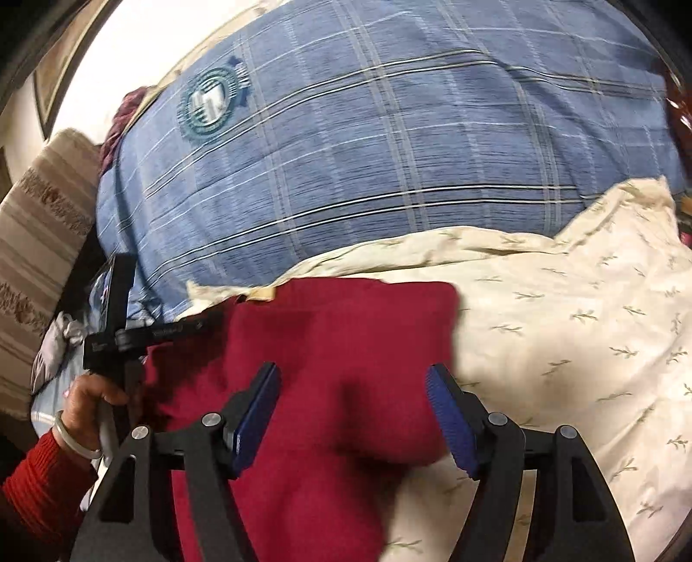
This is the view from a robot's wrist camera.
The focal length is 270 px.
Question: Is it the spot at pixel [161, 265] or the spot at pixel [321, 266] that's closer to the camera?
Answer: The closer one is the spot at pixel [321, 266].

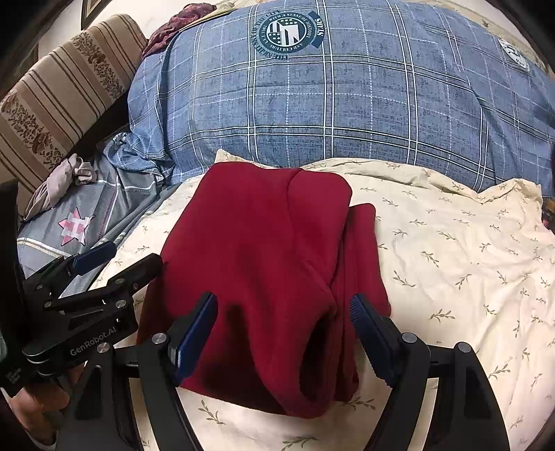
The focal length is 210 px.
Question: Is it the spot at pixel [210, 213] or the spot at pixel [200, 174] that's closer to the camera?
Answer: The closer one is the spot at pixel [210, 213].

